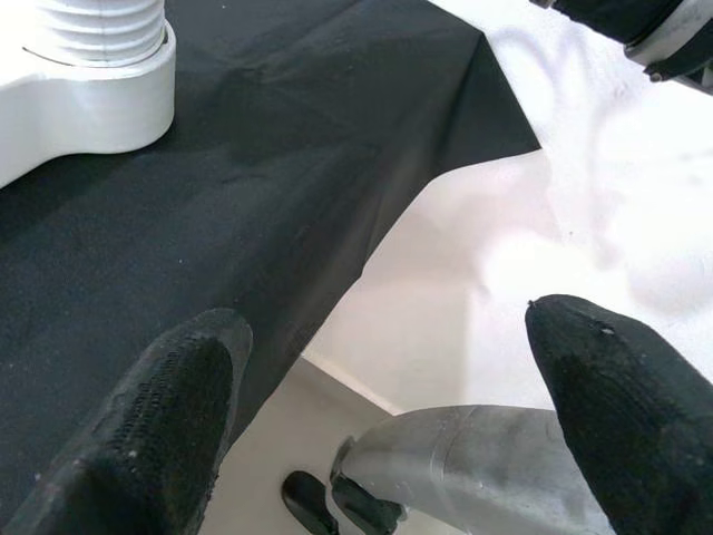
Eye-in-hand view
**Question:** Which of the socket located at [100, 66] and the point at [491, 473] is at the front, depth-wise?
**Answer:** The socket located at [100, 66].

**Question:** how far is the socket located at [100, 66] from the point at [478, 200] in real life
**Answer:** 38.2 cm.

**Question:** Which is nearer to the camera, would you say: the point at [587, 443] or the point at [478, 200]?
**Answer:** The point at [587, 443].

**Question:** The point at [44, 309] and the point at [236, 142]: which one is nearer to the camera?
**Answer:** The point at [44, 309].

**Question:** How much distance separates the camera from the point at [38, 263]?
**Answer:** 20.1 cm.

